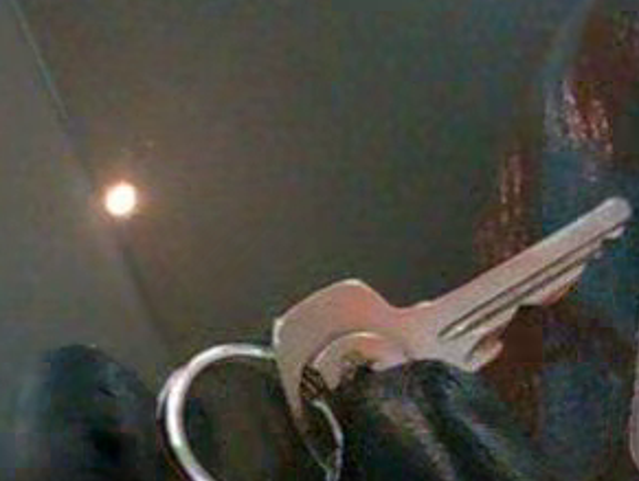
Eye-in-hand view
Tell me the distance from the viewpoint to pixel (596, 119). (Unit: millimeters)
~131 mm
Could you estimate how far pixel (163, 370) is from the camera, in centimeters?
~10.6 cm
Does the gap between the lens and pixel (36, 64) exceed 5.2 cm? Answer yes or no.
yes
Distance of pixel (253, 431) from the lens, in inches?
~4.3 in
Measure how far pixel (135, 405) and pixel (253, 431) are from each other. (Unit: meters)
~0.023 m
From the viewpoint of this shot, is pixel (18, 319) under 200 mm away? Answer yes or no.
yes
